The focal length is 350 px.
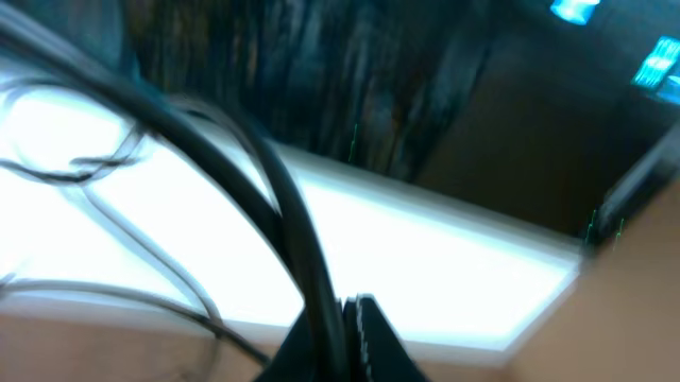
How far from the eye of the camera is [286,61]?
630 mm

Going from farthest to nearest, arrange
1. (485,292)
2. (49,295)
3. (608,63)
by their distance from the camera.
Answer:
(485,292), (608,63), (49,295)

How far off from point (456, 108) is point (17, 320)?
34.65 inches

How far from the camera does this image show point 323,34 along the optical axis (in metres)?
0.621

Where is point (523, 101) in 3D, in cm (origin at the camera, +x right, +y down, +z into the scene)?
(38.4, -19.2, 72.9)

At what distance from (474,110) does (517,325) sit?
672 mm

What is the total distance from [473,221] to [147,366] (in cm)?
70.0

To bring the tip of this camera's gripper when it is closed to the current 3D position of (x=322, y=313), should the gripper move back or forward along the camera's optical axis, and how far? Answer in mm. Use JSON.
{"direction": "back", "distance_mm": 28}

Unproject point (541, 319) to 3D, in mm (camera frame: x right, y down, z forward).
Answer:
(574, 371, 987)

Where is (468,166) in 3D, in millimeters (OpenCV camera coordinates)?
(285, -58, 782)

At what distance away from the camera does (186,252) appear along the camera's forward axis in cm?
61.8

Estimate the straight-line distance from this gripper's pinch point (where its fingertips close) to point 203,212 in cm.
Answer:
54.1

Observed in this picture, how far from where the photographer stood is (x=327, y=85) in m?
0.662

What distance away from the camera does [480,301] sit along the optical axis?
2.962ft

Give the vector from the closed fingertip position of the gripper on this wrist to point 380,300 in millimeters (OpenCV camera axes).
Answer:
(91, 223, 712)

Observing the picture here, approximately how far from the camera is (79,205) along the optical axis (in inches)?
20.86

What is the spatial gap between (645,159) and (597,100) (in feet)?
0.758

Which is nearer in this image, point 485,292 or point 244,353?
point 244,353

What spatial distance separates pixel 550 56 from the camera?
695 millimetres

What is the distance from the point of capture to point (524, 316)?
989mm

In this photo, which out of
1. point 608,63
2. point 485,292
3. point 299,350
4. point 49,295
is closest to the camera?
point 299,350

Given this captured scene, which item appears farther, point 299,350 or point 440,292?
point 440,292

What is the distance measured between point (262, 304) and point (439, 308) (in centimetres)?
44.4

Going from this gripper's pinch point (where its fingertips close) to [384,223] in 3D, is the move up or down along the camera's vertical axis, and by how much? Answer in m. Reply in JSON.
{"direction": "down", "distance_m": 0.030}

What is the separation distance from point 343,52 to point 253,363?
63.3 centimetres

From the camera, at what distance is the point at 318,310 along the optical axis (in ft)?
0.222

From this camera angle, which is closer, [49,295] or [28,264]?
[28,264]
